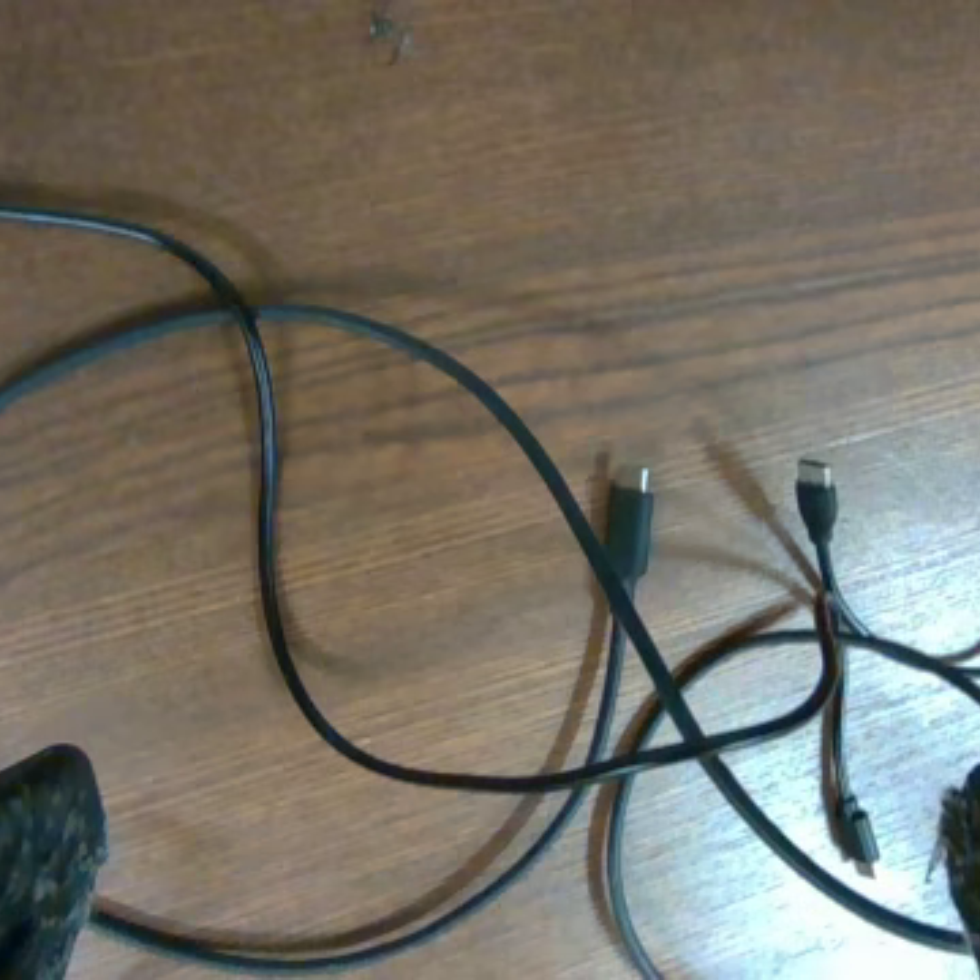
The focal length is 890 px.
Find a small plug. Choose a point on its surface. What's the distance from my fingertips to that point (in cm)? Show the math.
Where the fingertips would meet: at (537, 804), depth ≈ 9.5 cm
Small plug: at (632, 494), depth ≈ 23.8 cm
Forward = object depth - fingertip depth = 23.8 - 9.5 = 14.3 cm
Right of the fingertips ≈ 2.4 cm
Down from the fingertips ≈ -3.3 cm
Total distance = √(forward² + right² + down²) = √(14.3² + 2.4² + (-3.3)²) = 14.9 cm
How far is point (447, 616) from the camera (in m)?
0.232
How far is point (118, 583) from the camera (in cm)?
20.9
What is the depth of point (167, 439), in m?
0.209
